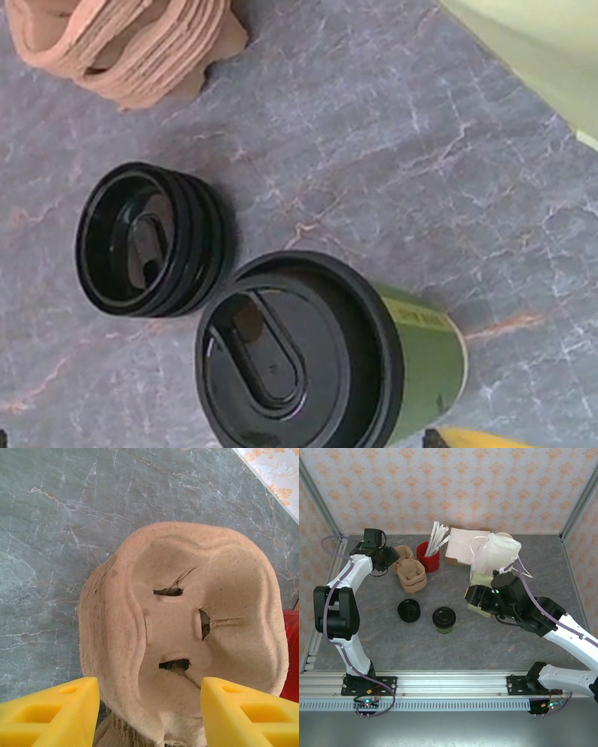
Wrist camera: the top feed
The loose lid seen at (151, 240) to the coffee seen at (305, 370), how far (m)?
Answer:
0.185 m
Quick check: width of the loose lid seen at (151, 240) (m)?
Answer:
0.097 m
I'd like the distance from the camera to the loose lid seen at (151, 240). I need it in m.
Answer:
0.429 m
What's the depth to the coffee seen at (305, 370) (m)?
Answer:
0.261 m
